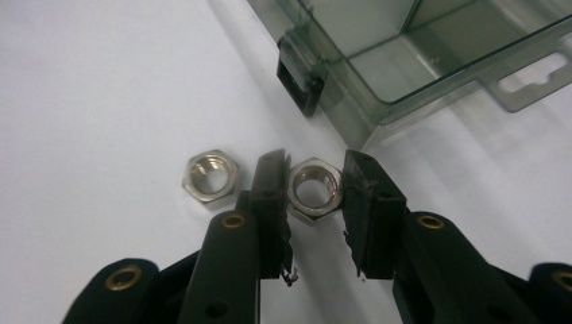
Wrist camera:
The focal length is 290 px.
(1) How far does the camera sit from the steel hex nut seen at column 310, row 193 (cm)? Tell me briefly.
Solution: Roughly 10.8 centimeters.
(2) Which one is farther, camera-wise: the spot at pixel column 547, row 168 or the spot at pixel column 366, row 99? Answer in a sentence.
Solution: The spot at pixel column 547, row 168 is further.
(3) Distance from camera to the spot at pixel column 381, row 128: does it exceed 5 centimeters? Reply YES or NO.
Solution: YES
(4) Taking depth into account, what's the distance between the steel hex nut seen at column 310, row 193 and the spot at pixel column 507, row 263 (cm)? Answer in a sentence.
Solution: The distance is about 8.3 centimeters.
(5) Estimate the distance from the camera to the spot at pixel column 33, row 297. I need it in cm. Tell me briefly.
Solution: 10.7 centimeters.
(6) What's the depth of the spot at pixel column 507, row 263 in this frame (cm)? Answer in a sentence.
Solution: I'd estimate 11.4 centimeters.
